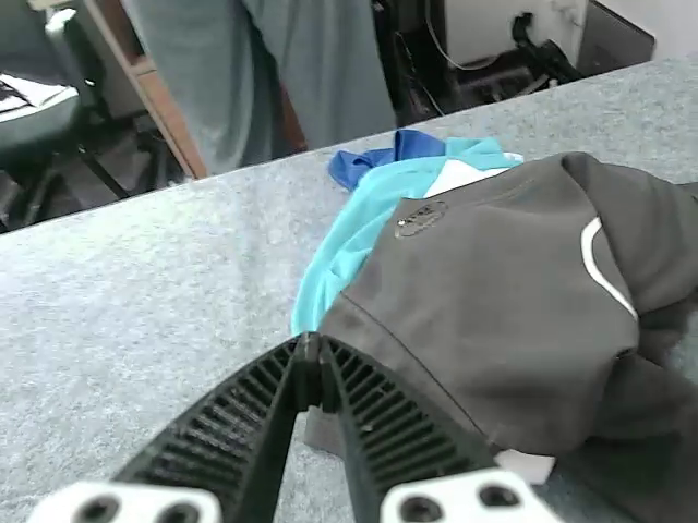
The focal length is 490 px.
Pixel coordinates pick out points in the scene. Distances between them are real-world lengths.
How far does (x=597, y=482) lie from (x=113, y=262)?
39.7cm

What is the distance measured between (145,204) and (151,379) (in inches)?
8.15

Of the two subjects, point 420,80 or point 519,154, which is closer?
point 519,154

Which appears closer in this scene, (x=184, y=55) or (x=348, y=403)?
(x=348, y=403)

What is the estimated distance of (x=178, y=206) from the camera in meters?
0.476

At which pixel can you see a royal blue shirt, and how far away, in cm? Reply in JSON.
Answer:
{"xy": [382, 153], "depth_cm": 45.5}

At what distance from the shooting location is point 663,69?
43.5 cm

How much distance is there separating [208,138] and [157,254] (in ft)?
1.847

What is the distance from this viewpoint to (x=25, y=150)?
1740mm

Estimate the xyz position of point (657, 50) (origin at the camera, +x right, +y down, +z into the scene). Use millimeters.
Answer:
(722, -466, 1117)

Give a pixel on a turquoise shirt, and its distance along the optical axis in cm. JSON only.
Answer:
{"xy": [349, 233], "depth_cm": 36.2}

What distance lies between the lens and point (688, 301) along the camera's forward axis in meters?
0.293

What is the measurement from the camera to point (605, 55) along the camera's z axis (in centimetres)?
132.7

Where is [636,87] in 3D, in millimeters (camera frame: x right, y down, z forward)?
(257, -146, 428)

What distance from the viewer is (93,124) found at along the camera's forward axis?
2008 millimetres

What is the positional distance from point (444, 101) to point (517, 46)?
301 millimetres

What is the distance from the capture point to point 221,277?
398 millimetres

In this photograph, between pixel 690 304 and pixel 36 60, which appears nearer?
pixel 690 304

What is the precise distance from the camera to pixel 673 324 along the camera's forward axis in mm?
287
